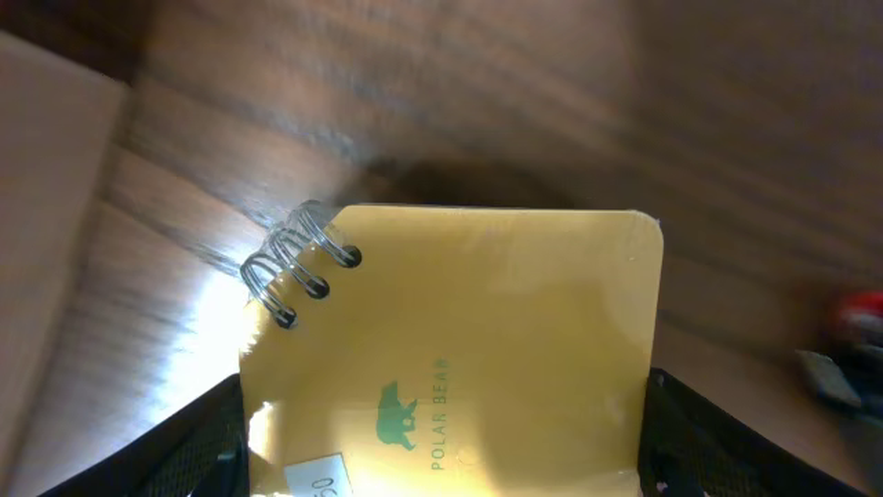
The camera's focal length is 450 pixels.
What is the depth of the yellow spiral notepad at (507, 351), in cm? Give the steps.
Physical size ≈ 7.2 cm
Endpoints: (242, 351), (650, 351)
Size in the image = 650 - 242 = 408 px
Distance = focal length × physical size / size in the image = 450 × 7.2 / 408 = 7.9 cm
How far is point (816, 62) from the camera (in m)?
0.104
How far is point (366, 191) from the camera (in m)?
0.108
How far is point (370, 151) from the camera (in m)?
0.107
